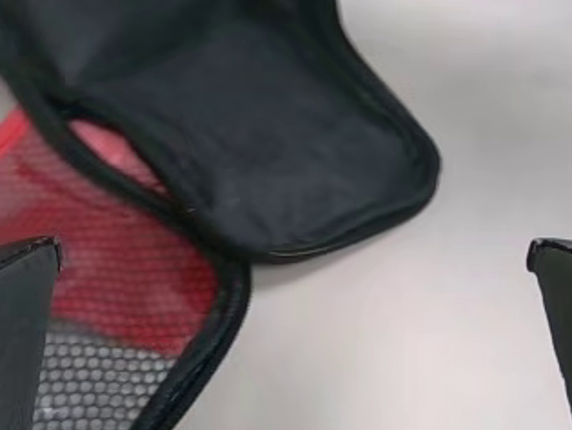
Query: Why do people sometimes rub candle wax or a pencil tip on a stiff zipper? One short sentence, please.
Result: It lubricates the teeth so the zipper slides more easily.
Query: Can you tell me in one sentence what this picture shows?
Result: A black fabric case with a mesh section and something red showing through it lies on a pale surface, with dark gripper fingers at the left and right edges.
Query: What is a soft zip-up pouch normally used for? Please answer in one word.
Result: Storage
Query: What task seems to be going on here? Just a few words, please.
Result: Possibly handling a fabric case
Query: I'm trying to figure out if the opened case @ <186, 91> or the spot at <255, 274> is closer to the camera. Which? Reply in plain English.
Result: Of the opened case @ <186, 91> and the spot at <255, 274>, nearest the camera position is the spot at <255, 274>.
